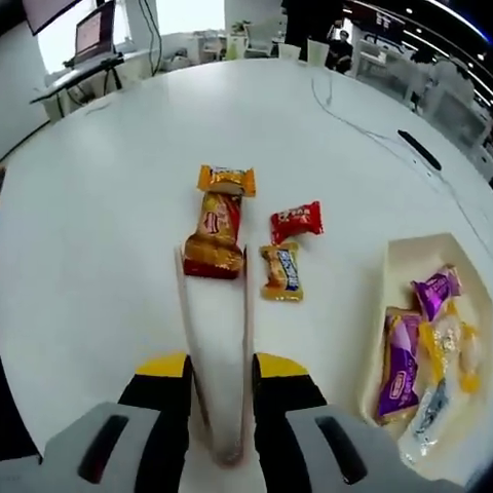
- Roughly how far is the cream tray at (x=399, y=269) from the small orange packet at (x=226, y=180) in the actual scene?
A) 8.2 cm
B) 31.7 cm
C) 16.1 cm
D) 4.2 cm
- C
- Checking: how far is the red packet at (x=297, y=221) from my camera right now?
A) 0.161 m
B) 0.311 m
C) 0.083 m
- A
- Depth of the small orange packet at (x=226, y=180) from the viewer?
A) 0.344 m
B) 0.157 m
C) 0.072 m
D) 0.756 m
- B
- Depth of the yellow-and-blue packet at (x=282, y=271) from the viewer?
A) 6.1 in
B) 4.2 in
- A
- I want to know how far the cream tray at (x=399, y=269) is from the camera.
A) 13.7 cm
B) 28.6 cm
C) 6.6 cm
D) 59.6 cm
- A
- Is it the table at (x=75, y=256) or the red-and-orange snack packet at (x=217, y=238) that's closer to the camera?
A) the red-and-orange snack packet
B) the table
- A
